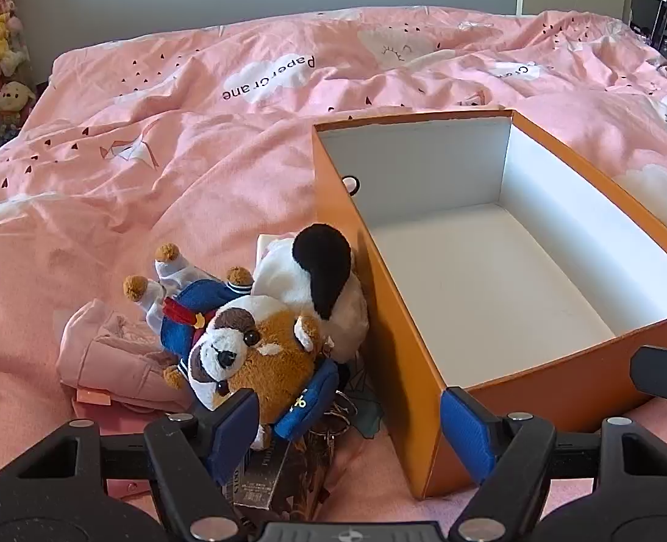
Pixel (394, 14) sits 112 cm from the camera.
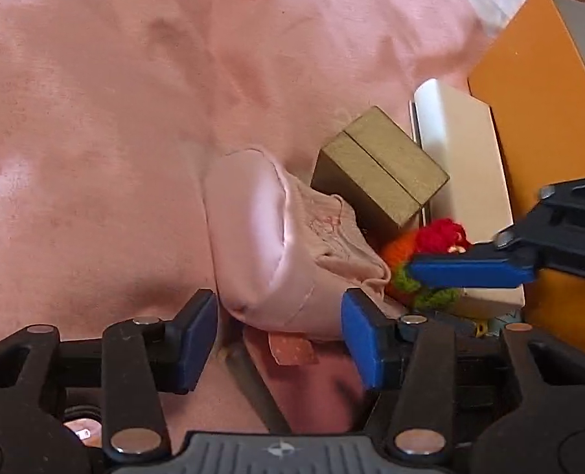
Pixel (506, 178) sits 32 cm from the camera.
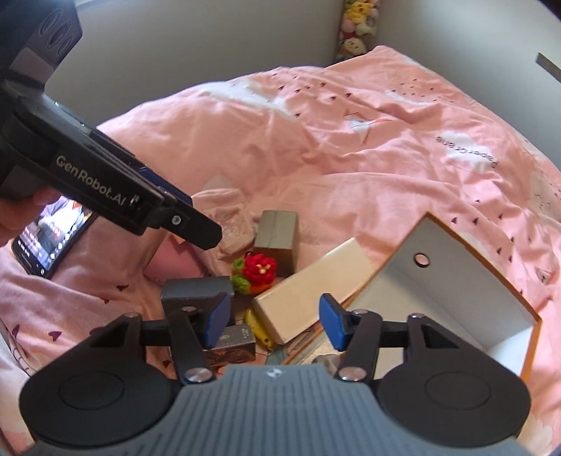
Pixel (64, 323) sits 17 cm from the camera.
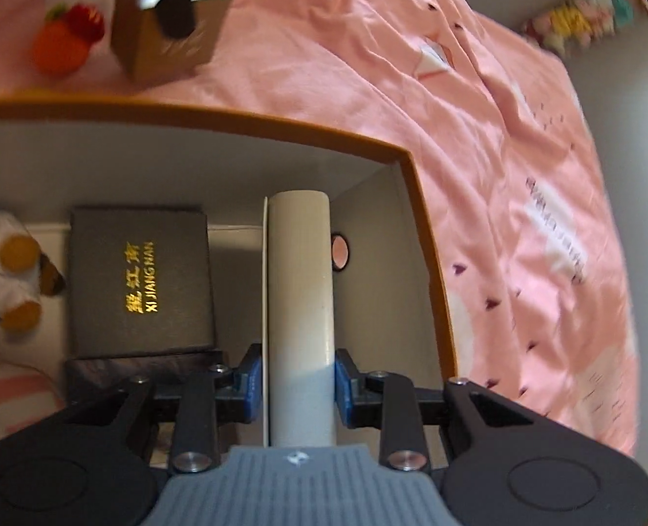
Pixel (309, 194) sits 14 cm from the camera.
